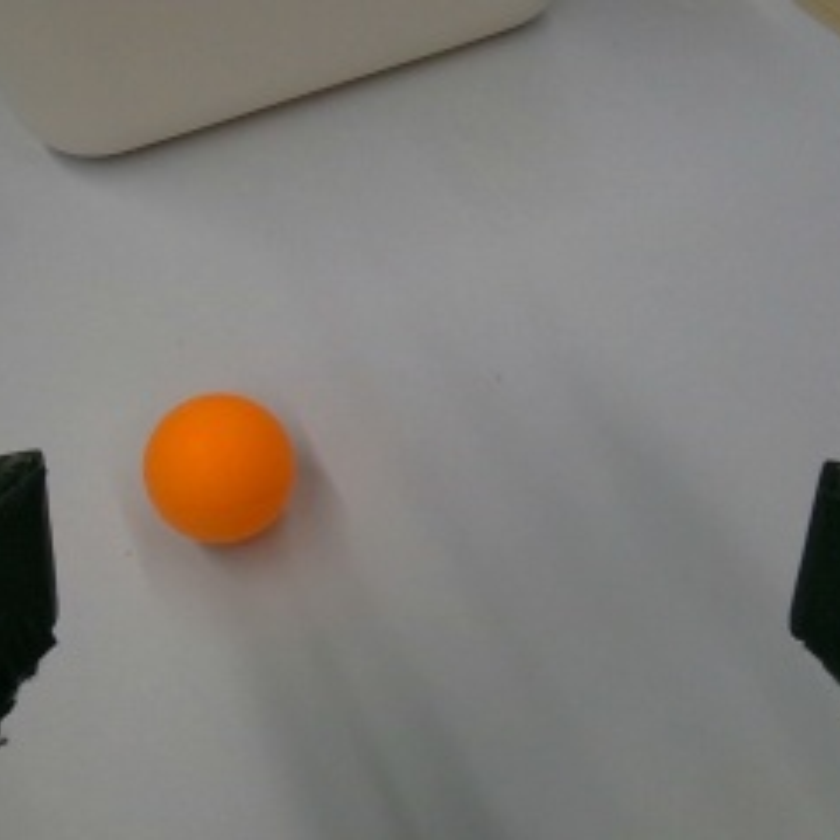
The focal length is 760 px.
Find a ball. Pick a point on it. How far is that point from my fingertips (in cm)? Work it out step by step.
Where the fingertips would meet: at (405, 464), depth ≈ 11.2 cm
Ball: at (218, 467), depth ≈ 18.8 cm
Ahead = object depth − fingertip depth = 18.8 − 11.2 = 7.6 cm
Right of the fingertips ≈ -4.0 cm
Down from the fingertips ≈ 0.5 cm
Straight-line distance = √(ahead² + right² + down²) = √(7.6² + (-4.0)² + 0.5²) = 8.6 cm
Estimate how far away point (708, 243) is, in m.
0.275
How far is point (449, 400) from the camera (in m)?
0.239
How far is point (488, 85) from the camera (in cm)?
31.8
